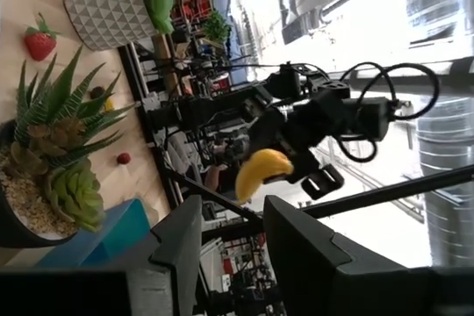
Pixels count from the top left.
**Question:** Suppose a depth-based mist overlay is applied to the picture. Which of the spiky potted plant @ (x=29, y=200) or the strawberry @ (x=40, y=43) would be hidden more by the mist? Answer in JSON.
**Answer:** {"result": "the strawberry"}

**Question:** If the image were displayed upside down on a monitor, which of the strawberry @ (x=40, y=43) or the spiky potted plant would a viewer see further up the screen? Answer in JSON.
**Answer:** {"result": "the spiky potted plant"}

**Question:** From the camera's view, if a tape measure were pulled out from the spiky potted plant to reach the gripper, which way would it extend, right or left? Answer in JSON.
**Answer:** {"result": "right"}

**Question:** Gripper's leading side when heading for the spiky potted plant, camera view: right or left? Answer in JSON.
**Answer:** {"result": "left"}

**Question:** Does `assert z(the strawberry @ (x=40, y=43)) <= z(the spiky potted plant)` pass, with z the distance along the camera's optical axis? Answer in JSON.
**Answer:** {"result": "no"}

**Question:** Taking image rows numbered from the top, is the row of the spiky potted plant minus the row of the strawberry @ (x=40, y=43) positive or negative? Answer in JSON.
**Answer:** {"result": "positive"}

